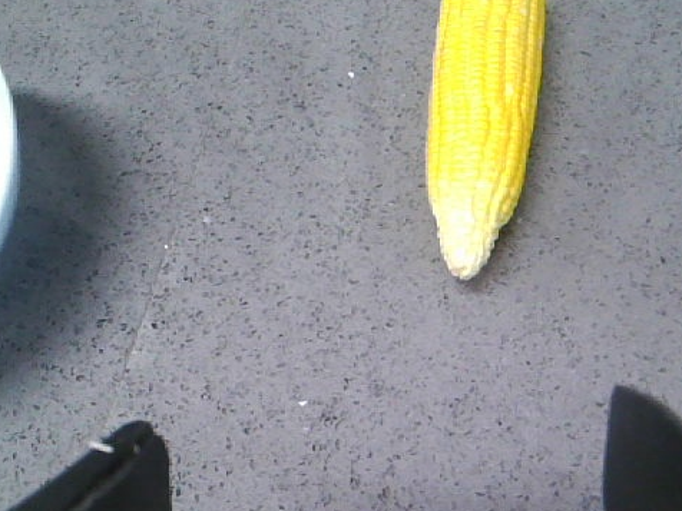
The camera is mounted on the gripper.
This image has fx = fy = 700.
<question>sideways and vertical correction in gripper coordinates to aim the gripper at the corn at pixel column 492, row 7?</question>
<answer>47 mm to the right and 71 mm up.</answer>
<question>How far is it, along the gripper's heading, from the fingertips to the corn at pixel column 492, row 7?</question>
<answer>~250 mm.</answer>
